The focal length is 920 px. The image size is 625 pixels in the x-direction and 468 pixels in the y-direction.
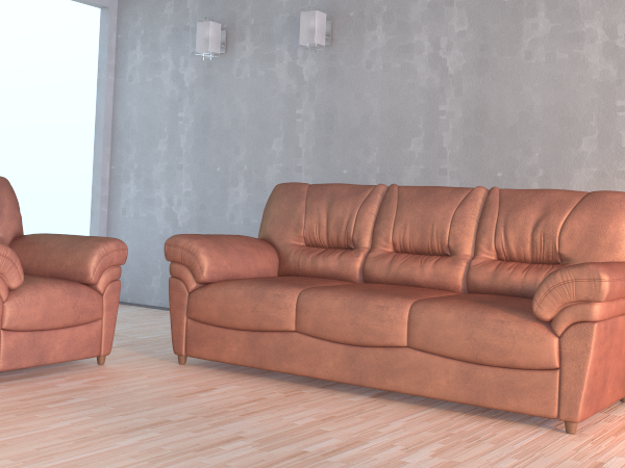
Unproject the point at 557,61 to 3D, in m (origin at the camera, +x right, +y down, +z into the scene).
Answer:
(1.41, -1.00, 5.39)

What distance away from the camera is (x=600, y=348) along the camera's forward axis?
3652 mm

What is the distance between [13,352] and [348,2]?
3.34 metres

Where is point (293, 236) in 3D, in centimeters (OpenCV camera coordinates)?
(-11, 1, 509)

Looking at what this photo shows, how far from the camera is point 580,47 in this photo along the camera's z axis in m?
5.33

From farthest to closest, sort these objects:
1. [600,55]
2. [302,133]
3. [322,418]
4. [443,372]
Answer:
[302,133] > [600,55] > [443,372] > [322,418]

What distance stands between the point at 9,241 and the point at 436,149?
8.66 feet

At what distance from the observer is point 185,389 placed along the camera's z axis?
4.04m

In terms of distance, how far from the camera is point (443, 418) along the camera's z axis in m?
3.78

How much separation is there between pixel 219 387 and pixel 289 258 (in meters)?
1.07

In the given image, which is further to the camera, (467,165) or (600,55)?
(467,165)

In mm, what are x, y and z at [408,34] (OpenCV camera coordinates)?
(612, -1270, 5880)

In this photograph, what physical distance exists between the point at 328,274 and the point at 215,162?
84.0 inches

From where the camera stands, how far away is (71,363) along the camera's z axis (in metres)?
4.50

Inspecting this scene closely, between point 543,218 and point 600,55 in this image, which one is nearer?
point 543,218

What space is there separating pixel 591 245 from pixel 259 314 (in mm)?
1533

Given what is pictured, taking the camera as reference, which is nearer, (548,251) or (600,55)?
(548,251)

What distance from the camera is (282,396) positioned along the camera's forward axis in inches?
158

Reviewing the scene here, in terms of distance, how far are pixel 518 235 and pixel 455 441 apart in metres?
1.35

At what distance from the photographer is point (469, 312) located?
383 centimetres

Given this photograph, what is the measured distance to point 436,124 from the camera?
5784mm

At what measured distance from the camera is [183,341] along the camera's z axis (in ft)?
15.1

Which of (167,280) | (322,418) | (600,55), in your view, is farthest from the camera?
(167,280)
